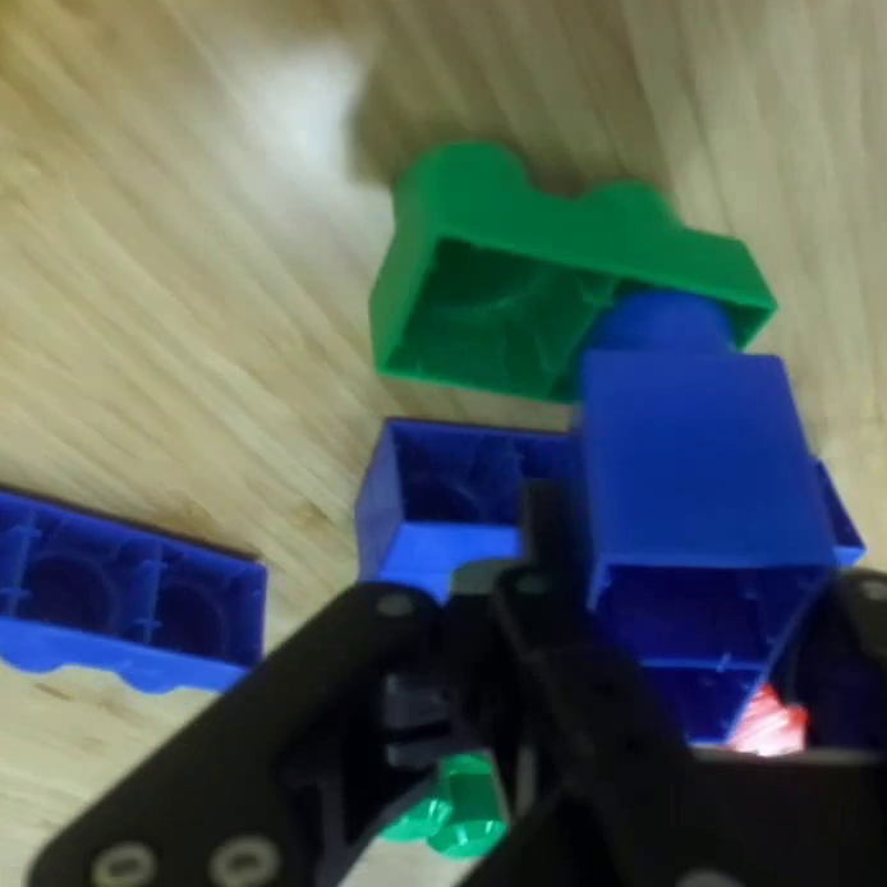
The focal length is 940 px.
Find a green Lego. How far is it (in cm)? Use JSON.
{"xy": [566, 243], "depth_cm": 15.4}
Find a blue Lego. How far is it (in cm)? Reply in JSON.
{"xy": [708, 453], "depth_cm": 13.5}
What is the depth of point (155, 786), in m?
0.087
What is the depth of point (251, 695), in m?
0.100
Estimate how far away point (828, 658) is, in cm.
12.4
